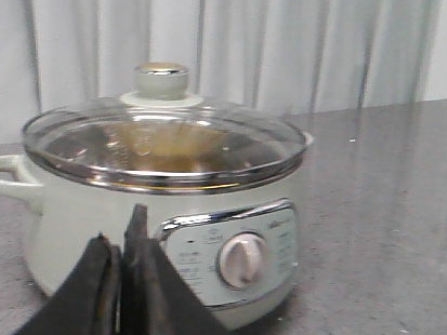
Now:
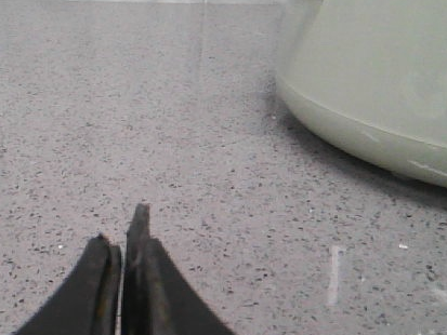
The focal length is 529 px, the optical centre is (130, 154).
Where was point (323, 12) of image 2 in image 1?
[43, 225]
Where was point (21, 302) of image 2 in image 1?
out of view
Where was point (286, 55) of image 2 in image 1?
[27, 246]
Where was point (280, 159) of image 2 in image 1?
hidden
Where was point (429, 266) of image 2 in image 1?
out of view
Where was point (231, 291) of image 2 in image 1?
out of view
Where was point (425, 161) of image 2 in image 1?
hidden
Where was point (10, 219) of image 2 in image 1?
out of view
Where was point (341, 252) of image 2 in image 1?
out of view
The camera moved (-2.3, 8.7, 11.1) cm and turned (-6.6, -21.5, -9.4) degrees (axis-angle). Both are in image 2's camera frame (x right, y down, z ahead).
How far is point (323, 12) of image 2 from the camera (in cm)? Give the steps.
Match in image 1: (43, 225)
Lens distortion: small
With the camera's turn undone = (43, 225) rotated by (6.6, 21.5, 9.4) degrees = (238, 165)
Disparity in y = 165 − 12 = 153 px
Pixels from centre = 165 − 154 = 11 px
Depth = (focal length × move down − pixels from centre × move ahead) ÷ disparity = (529 × 8.7 − 11 × 11.1) ÷ 153 = (4602.3 − 122.1) ÷ 153 = 4480.2 ÷ 153 = 29.3 cm
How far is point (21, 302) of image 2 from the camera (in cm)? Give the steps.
Match in image 1: out of view, so can't triangulate
Depth by eye ≈ 21.4 cm
